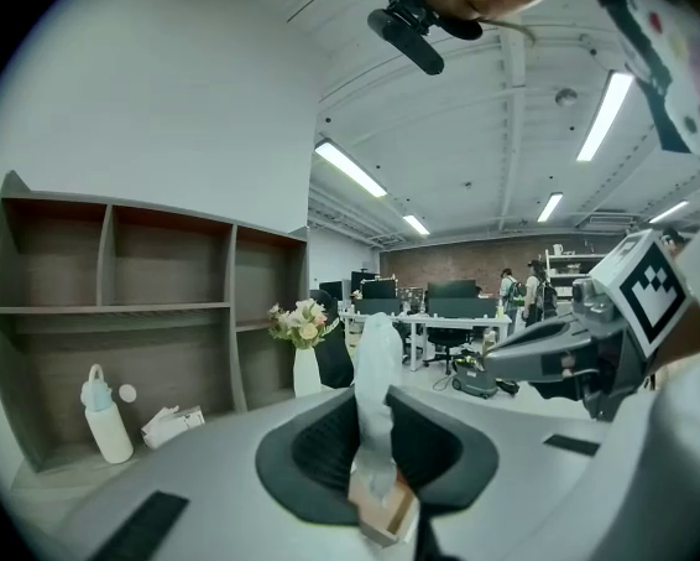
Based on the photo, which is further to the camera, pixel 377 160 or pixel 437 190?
pixel 437 190

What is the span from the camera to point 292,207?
0.752 metres

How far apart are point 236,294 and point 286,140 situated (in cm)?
70.0

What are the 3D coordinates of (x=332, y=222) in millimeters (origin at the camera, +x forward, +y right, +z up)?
(4605, -465, 1480)

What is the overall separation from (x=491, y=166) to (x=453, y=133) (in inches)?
38.37

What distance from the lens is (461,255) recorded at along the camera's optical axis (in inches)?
181.42

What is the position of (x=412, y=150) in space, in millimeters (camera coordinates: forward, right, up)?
(2123, 801, 1763)

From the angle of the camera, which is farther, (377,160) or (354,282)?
(354,282)

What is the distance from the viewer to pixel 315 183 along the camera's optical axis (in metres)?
2.915

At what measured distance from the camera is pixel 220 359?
479mm

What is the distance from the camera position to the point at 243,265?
57.6cm

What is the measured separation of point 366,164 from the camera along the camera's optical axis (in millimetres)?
2492

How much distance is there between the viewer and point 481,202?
3131 mm

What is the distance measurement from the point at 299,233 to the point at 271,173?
0.282 metres

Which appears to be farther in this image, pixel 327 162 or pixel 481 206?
pixel 481 206

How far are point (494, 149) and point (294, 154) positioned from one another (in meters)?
2.635

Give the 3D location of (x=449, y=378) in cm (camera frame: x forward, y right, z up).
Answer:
(202.2, 129.5, -128.5)

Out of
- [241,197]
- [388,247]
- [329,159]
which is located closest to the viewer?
[241,197]

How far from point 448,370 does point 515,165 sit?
2.986 m

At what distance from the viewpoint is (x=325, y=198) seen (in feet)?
10.837

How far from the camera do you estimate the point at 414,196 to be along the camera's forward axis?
330.8 centimetres

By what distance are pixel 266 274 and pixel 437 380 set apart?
2379 mm

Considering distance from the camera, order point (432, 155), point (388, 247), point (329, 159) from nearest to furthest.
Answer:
point (329, 159), point (432, 155), point (388, 247)
